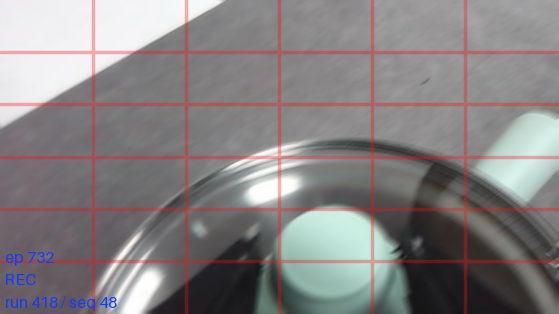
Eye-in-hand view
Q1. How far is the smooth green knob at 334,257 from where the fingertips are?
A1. 8 mm

